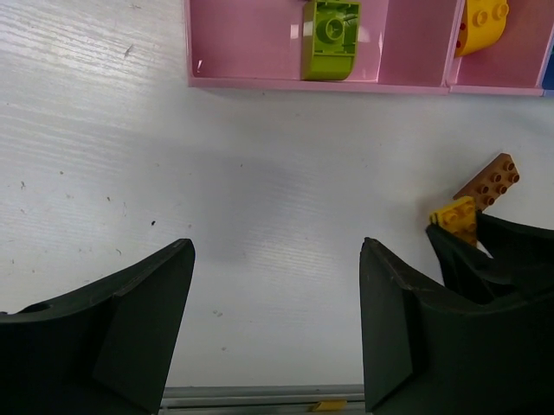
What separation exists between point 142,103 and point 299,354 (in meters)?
0.268

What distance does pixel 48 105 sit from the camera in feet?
0.683

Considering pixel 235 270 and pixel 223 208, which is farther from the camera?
pixel 235 270

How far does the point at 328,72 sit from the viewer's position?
229 millimetres

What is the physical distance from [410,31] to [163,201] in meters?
0.207

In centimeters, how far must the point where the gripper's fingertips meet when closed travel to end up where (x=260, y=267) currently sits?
14.5

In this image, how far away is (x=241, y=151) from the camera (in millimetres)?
252

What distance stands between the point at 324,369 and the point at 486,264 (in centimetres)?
20.7

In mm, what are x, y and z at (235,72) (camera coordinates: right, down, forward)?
(-28, -94, 229)

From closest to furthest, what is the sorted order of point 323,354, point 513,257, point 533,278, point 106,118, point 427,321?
point 427,321 < point 533,278 < point 106,118 < point 513,257 < point 323,354

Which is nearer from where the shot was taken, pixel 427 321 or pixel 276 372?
pixel 427 321

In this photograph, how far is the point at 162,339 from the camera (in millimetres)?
118

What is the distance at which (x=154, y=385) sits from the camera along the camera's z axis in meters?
0.112

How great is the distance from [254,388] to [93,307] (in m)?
0.301

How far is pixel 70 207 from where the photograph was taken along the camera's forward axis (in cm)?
23.2

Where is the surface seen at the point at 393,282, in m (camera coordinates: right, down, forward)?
(0.032, 0.020, 0.094)

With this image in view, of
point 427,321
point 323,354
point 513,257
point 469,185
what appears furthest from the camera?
point 323,354

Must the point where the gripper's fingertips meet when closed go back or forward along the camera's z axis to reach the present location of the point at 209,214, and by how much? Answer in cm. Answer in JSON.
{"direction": "forward", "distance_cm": 11.3}

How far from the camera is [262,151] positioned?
0.256 metres

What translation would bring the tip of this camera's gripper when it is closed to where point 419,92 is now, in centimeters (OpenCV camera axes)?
(8.9, -8.6, 4.7)

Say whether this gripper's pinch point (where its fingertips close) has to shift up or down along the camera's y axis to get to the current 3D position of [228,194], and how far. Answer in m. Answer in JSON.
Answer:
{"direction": "up", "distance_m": 0.029}

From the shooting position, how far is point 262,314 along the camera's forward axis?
0.309m

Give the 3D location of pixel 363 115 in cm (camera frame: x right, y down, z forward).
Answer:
(6.8, -7.6, 26.9)

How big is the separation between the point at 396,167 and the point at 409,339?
24.0cm

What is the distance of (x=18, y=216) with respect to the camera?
22.5cm

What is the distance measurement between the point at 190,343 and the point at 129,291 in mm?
226

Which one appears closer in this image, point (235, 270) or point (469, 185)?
point (235, 270)
